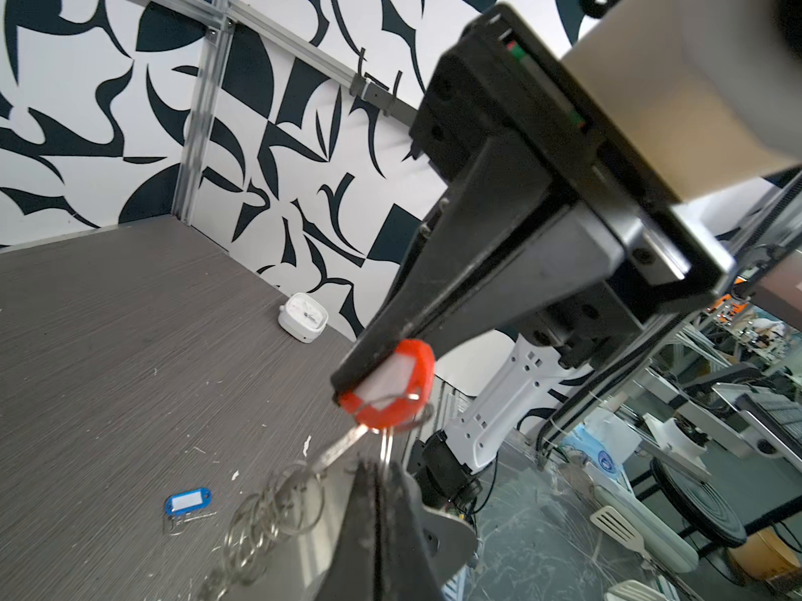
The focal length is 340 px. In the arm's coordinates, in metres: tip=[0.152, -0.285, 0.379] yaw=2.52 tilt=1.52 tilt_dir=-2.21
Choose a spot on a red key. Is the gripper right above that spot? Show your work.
Red key: at (396, 401)
Spot straight below the gripper: (373, 487)
Error right in the picture ≈ -0.008 m, ignoring height (the point only appears right of the landing spot because of the viewpoint)
Error up in the picture ≈ 0.001 m
Picture right, in the arm's axes = (cos(yaw), sin(yaw)) = (cos(2.52), sin(2.52)) = (-0.813, 0.582)
Picture up, in the arm's axes = (-sin(yaw), cos(yaw)) = (-0.582, -0.813)
Move = error right * picture right + error up * picture up = -0.008 * (-0.813, 0.582) + 0.001 * (-0.582, -0.813) = (0.006, -0.005) m
Target = tip + move = (0.152, -0.285) + (0.006, -0.005) = (0.158, -0.290) m
Length of the move = sqrt(0.006^2 + (-0.005)^2) = 0.008 m
Lined up (within 0.02 m)? 0.008 < 0.02, so yes
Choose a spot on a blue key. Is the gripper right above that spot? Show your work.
Blue key: at (188, 500)
Spot straight below the gripper: (373, 487)
Error right in the picture ≈ -0.062 m
Error up in the picture ≈ 0.176 m, ignoring height (the point only appears below the landing spot because of the viewpoint)
Picture right, in the arm's axes = (cos(yaw), sin(yaw)) = (cos(2.52), sin(2.52)) = (-0.813, 0.582)
Picture up, in the arm's axes = (-sin(yaw), cos(yaw)) = (-0.582, -0.813)
Move = error right * picture right + error up * picture up = -0.062 * (-0.813, 0.582) + 0.176 * (-0.582, -0.813) = (-0.052, -0.179) m
Target = tip + move = (0.152, -0.285) + (-0.052, -0.179) = (0.100, -0.464) m
Length of the move = sqrt((-0.052)^2 + (-0.179)^2) = 0.186 m
Lined up (within 0.02 m)? 0.186 >= 0.02, so no
